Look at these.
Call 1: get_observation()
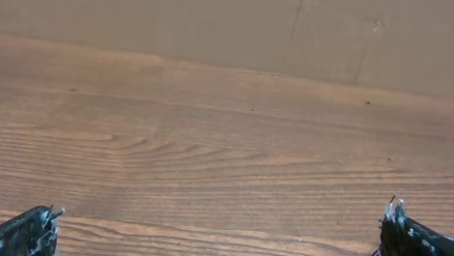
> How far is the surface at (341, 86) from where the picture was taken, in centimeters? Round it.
63
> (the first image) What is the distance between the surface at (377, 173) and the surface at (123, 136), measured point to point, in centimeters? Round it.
31
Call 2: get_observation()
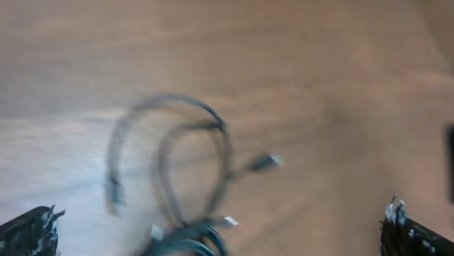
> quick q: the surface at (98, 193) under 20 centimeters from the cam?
No.
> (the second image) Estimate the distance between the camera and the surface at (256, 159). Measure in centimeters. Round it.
46
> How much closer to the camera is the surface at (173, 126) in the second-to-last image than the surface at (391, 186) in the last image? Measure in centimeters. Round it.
15
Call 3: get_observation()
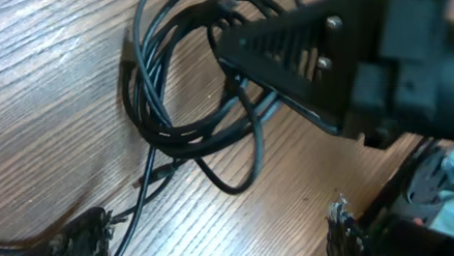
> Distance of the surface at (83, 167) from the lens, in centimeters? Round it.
25
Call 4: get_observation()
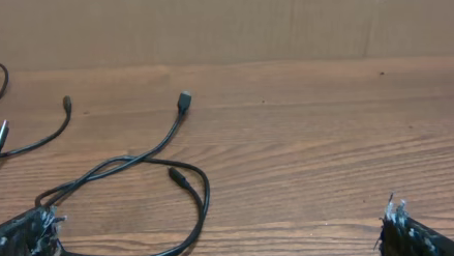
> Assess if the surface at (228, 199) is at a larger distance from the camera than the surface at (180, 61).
No.
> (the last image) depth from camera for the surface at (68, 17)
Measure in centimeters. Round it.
56
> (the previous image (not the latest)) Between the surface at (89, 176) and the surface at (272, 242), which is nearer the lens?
surface at (89, 176)
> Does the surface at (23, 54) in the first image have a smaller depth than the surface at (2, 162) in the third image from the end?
No.
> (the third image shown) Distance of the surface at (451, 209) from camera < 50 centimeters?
No.
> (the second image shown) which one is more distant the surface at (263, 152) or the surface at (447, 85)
surface at (447, 85)
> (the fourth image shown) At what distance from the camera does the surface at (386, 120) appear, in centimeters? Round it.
45
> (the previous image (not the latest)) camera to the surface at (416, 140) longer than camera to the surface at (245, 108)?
Yes.
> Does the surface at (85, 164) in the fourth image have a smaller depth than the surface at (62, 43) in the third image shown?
No.
